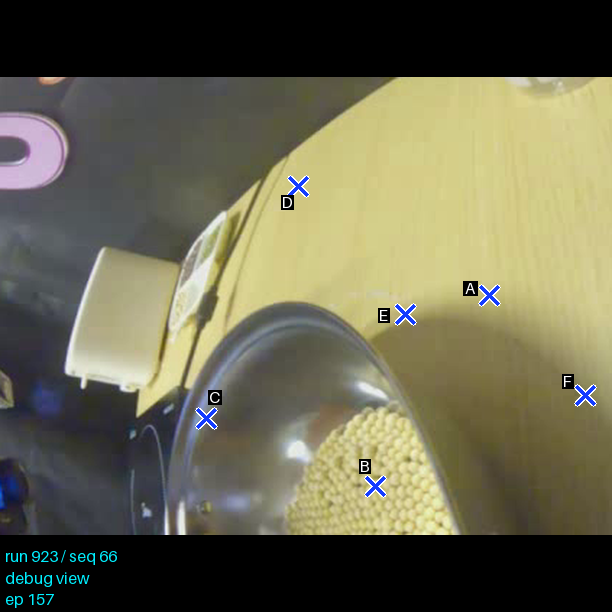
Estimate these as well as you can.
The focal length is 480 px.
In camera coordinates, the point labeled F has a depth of 15.2 cm.
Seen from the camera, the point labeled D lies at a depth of 50.8 cm.
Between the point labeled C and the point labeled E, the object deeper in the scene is the point labeled C.
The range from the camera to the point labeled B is 23.0 cm.
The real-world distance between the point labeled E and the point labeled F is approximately 12.7 cm.
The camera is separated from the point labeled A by 21.5 cm.
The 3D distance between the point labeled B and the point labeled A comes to 12.8 cm.
